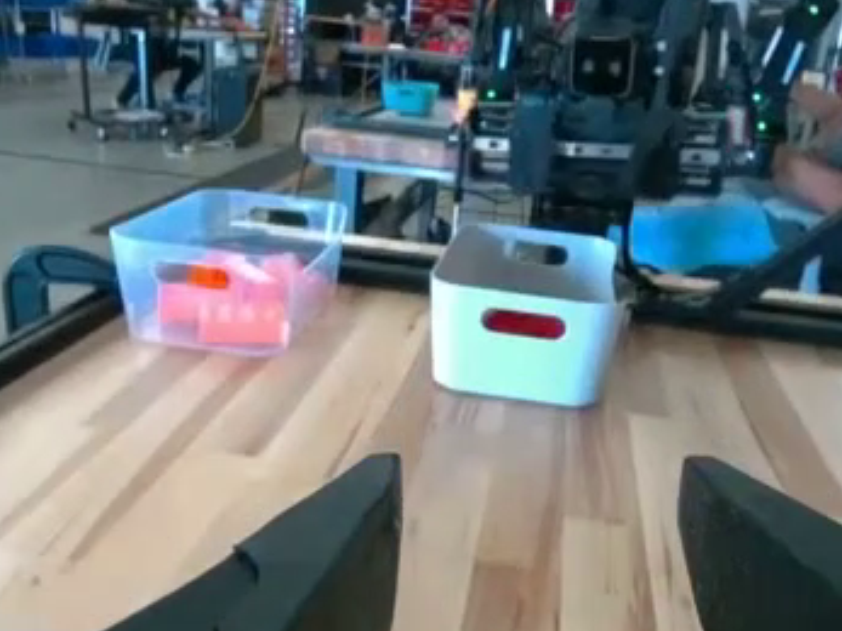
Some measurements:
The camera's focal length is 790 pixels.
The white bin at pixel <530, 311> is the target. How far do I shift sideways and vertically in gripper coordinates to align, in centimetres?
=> right: 2.0 cm / down: 9.6 cm
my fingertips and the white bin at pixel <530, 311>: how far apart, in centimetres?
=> 42.7 cm
